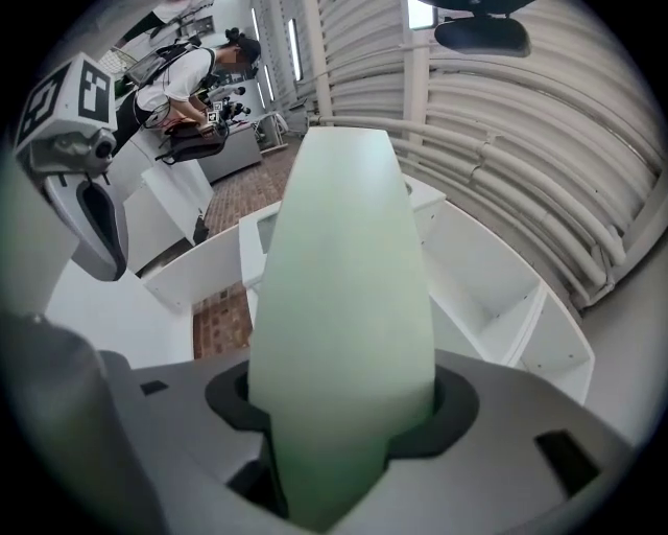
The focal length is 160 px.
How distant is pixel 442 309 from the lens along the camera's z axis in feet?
0.825

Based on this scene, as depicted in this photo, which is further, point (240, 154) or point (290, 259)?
point (240, 154)

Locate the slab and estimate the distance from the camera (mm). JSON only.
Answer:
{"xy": [339, 315], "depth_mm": 58}

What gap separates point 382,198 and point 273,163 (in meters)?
2.468

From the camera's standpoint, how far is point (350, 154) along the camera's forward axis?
9.1cm

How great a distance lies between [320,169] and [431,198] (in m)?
0.494

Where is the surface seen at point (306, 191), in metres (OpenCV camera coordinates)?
(-0.017, -0.039, 0.078)

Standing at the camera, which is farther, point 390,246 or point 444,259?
point 444,259

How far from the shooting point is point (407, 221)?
0.240 ft

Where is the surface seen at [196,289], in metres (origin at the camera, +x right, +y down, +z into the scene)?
(-0.616, 0.102, 0.553)

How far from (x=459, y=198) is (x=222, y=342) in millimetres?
1674

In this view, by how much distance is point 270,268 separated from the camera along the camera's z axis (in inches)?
2.48

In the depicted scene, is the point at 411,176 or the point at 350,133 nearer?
the point at 350,133

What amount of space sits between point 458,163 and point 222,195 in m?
2.216

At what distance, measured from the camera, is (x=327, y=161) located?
0.286 ft

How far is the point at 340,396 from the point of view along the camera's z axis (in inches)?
1.86

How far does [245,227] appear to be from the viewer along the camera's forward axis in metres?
0.444

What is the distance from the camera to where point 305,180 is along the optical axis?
3.20 inches
